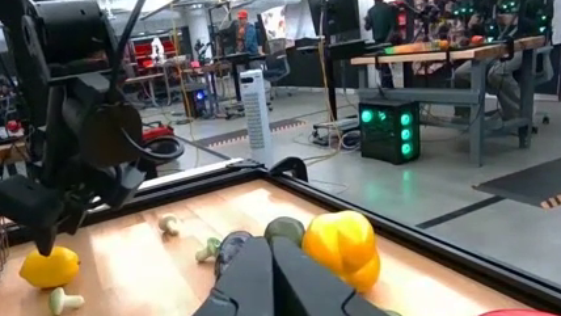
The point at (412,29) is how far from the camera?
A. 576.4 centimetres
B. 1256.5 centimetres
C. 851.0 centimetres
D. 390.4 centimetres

D.

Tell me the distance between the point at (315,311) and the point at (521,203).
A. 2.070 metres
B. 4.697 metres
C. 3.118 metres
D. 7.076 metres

C.

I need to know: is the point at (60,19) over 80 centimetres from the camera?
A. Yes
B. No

B.

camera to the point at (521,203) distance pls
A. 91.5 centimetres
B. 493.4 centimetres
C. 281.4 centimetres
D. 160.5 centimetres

C.

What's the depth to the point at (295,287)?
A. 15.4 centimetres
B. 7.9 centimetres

B.

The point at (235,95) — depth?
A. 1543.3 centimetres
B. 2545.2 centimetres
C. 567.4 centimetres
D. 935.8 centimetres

C.

